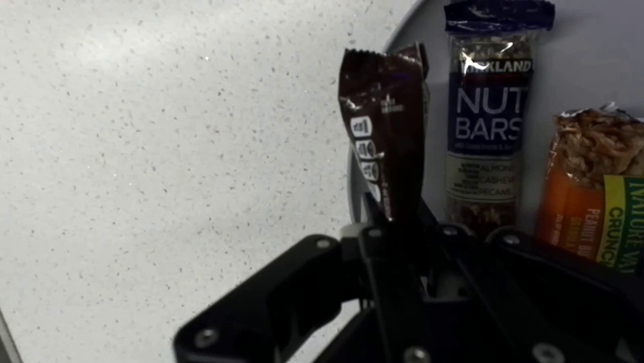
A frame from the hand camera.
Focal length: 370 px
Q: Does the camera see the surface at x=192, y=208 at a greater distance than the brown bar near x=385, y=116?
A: Yes
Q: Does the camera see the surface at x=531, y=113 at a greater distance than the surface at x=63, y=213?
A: No
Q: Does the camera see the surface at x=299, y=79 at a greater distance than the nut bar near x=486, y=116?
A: Yes
